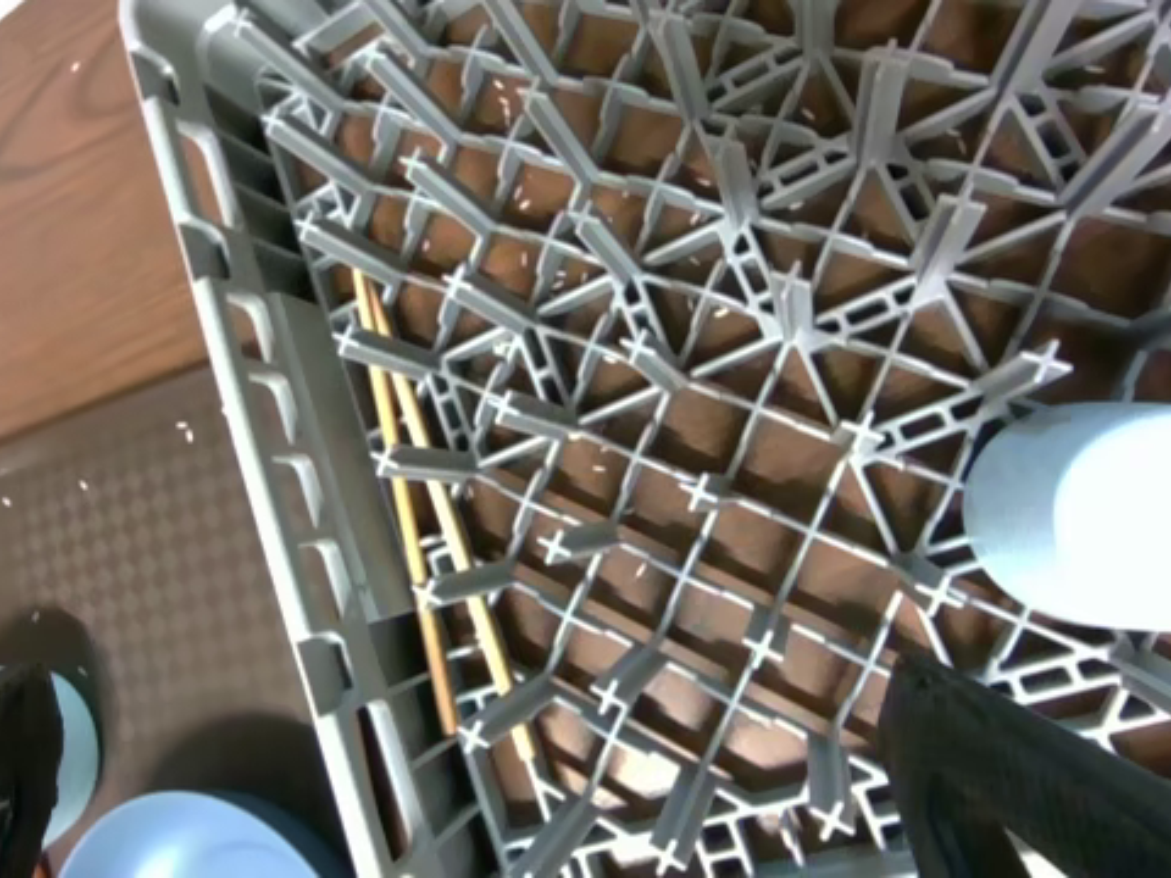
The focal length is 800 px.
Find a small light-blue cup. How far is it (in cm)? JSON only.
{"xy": [1135, 510], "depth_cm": 20.0}
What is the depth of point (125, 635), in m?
0.466
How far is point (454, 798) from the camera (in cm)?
35.3
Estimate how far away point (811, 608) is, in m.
0.321
